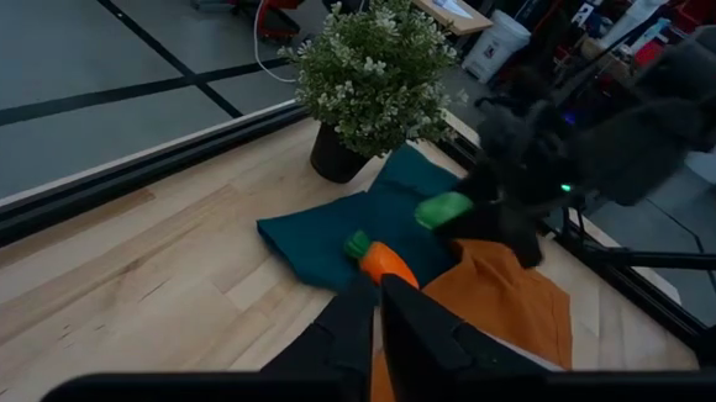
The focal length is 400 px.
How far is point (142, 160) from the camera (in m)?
0.385
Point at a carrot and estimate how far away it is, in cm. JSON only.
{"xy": [380, 263], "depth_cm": 40.8}
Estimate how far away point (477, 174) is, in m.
0.451
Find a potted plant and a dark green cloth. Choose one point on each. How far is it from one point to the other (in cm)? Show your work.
Potted plant: at (372, 63), depth ≈ 36.6 cm
Dark green cloth: at (306, 234), depth ≈ 42.6 cm
Gap in the image plane ≈ 17.2 cm
Depth gap = 42.6 - 36.6 = 6.0 cm
Total distance = √(gap in the image plane² + depth gap²) = √(17.2² + 6.0²) = 18.2 cm
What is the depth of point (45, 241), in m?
0.308
